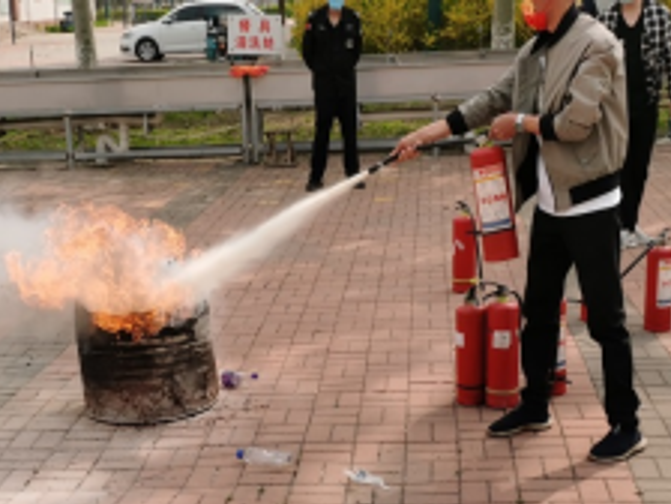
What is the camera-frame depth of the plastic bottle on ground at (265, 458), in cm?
548.4
